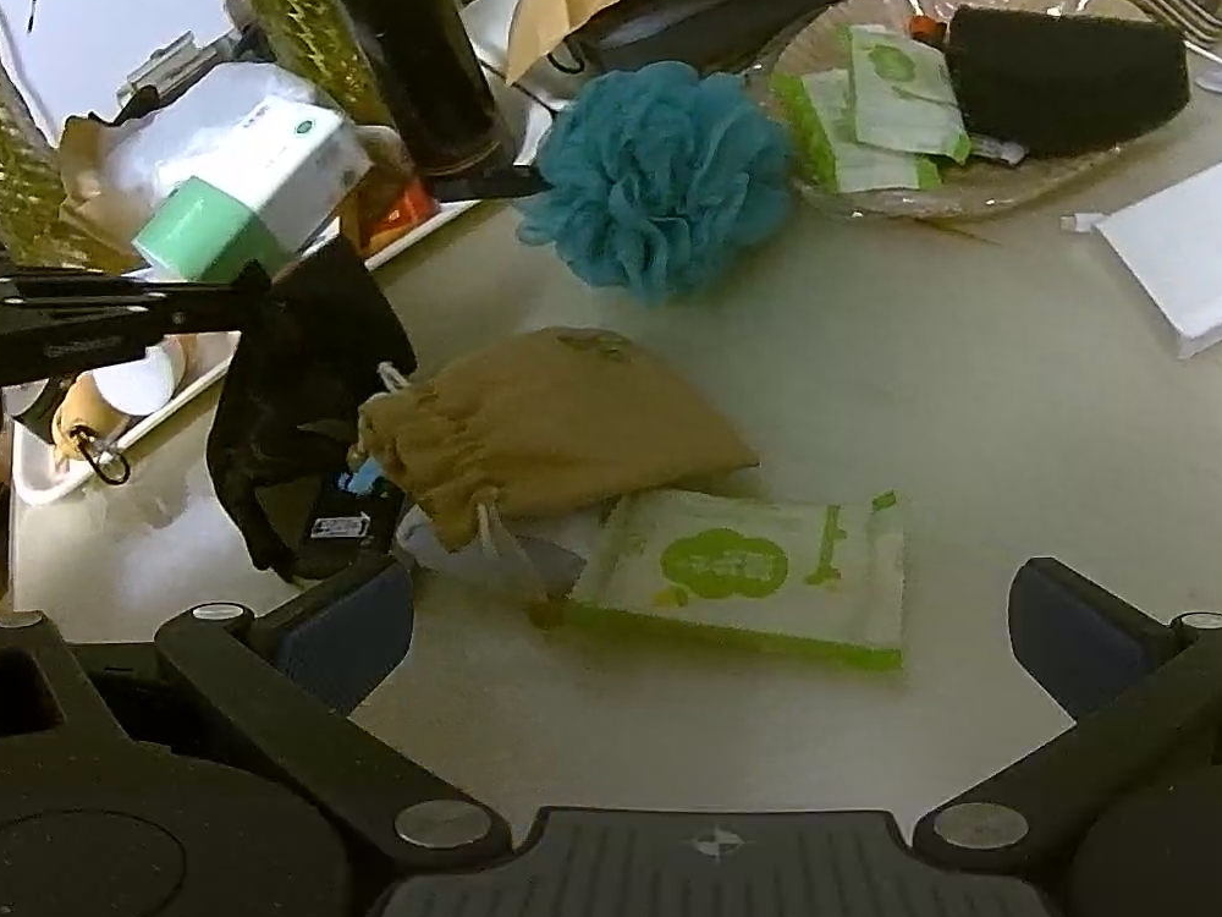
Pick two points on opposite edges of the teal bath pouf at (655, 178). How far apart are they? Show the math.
True size ≈ 12.0 cm
Edges: (544, 136), (782, 227)
Size in the image = √((782 - 544)² + (227 - 136)²) = 255 px
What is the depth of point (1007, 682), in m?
0.275
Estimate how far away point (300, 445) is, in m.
0.356
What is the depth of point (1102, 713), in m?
0.071
